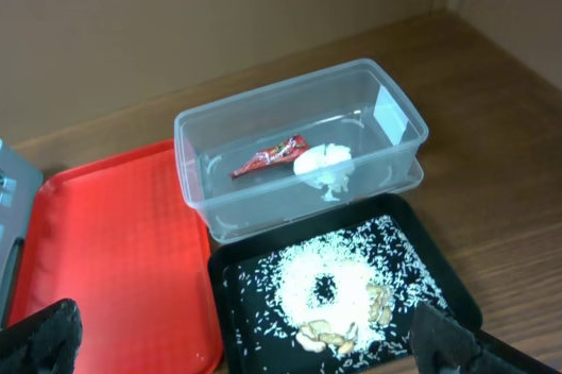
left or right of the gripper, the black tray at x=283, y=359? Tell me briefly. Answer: Right!
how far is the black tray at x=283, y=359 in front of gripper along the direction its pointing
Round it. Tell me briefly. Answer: Still 21 cm.
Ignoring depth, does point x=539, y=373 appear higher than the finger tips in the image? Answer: No.
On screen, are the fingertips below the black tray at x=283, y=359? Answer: No.
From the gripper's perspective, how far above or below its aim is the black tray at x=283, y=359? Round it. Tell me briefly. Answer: I'd say 27 cm down.
